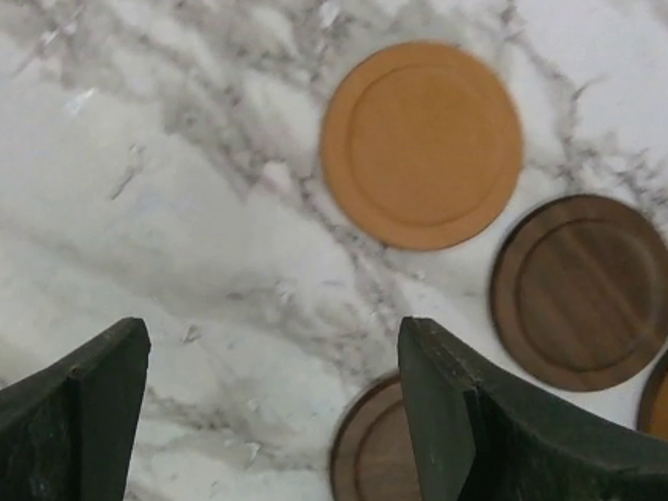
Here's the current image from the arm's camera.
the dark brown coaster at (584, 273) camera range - 11 inches.
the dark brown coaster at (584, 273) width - 3 inches.
